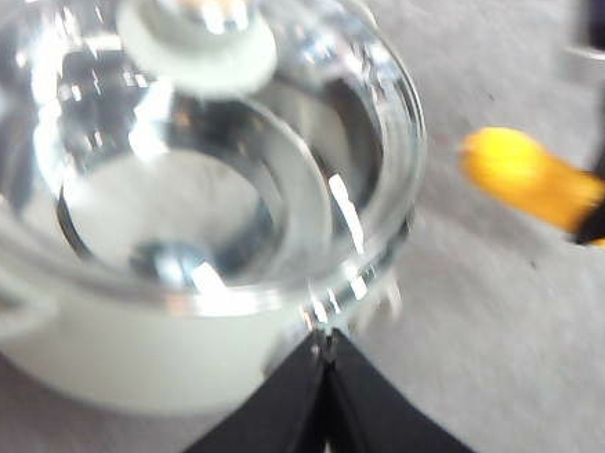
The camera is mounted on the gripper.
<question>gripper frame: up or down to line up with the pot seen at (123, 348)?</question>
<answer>Down</answer>
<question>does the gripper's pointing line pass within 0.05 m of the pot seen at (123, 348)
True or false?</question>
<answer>False</answer>
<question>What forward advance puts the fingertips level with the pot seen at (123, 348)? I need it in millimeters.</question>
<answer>About 117 mm</answer>
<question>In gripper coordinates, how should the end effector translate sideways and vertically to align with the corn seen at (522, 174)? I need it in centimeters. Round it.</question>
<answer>Right: 12 cm and down: 4 cm</answer>
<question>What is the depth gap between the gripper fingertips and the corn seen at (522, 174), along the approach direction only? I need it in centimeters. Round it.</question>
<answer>About 26 cm</answer>
